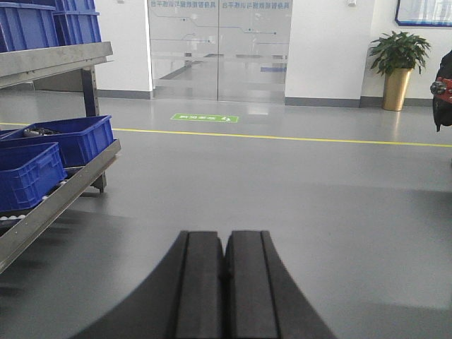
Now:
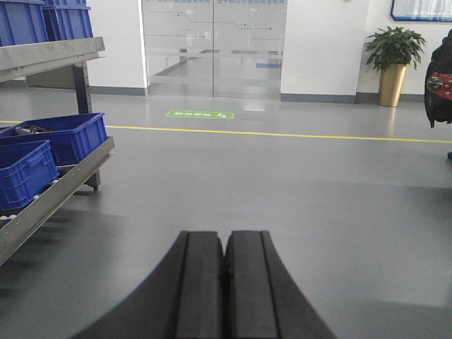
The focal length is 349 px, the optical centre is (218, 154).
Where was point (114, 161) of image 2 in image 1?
[120, 163]
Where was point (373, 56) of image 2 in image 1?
[377, 61]
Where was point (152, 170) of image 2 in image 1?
[158, 172]
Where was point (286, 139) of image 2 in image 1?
[290, 142]
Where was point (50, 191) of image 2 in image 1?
[58, 192]
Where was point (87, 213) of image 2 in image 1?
[93, 214]
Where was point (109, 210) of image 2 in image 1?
[114, 211]
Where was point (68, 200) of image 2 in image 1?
[75, 201]
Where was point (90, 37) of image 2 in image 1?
[98, 41]
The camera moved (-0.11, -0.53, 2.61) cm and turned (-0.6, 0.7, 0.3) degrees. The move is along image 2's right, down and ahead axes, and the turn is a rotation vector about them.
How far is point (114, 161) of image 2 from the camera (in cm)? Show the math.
Same point in image 1: (120, 163)
Lens distortion: small
With the camera's turn undone = (120, 163) rotated by (0.6, -0.7, -0.3) degrees = (115, 160)
Shift in x = 115 - 114 = 1 px, too small to triangulate
Depth by eye ~ 257.5 cm
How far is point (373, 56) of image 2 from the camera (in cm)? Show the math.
Same point in image 1: (377, 61)
Lens distortion: small
With the camera's turn undone = (377, 61) rotated by (0.6, -0.7, -0.3) degrees = (372, 57)
Shift in x = 372 - 373 = -1 px, too small to triangulate
Depth by eye ~ 430.5 cm
